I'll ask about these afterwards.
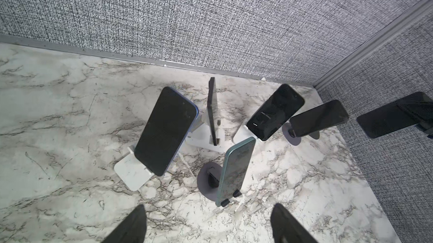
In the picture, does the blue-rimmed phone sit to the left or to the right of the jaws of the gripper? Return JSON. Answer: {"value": "left"}
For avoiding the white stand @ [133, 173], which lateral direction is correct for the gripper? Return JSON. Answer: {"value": "right"}
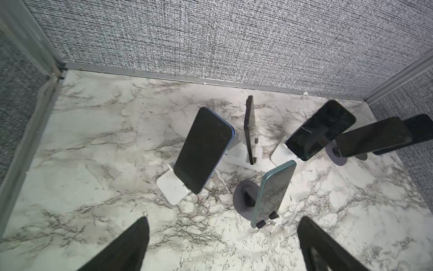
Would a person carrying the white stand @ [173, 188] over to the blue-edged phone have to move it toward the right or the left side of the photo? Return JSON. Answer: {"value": "right"}
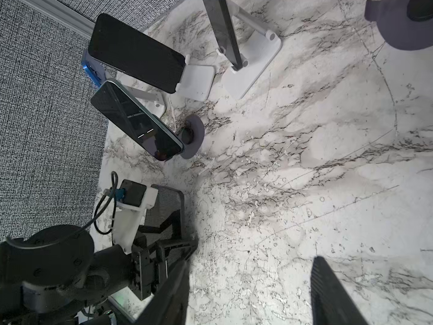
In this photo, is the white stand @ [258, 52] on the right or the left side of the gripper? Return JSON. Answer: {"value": "right"}
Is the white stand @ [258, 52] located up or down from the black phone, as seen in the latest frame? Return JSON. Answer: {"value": "up"}
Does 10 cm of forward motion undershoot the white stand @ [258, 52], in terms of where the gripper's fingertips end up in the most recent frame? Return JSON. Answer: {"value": true}
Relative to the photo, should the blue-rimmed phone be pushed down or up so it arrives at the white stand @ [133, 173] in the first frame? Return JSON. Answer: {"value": "down"}
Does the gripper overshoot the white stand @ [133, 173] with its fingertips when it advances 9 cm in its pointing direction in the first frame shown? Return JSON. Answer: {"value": false}
